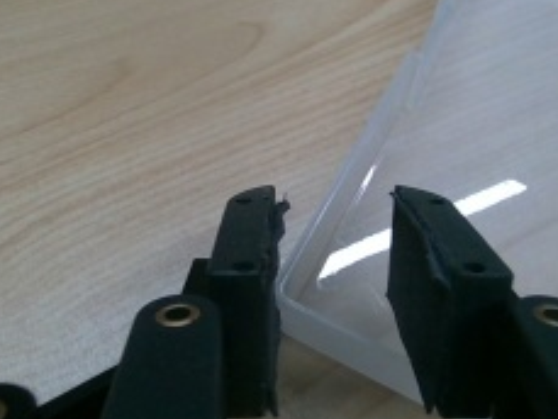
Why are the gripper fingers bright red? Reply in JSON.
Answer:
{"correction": "The gripper fingers are black, not bright red."}
Depth of point [500, 230] from the viewer? Tell me briefly.
Answer:
That's 12.9 cm.
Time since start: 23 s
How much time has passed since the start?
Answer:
23 seconds
What's the camera depth reading for the box at [547, 57]? Tell me briefly.
Answer:
I'd say 16.0 cm.
Point [164, 249] or point [157, 45]: which one is nearer the camera? Tell me briefly.
Answer:
The nearer one is point [164, 249].
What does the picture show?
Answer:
A black two-fingered gripper is positioned over the edge of a clear plastic container on a light wood-grain surface.
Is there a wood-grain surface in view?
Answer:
Yes, a light wood-grain surface is visible.
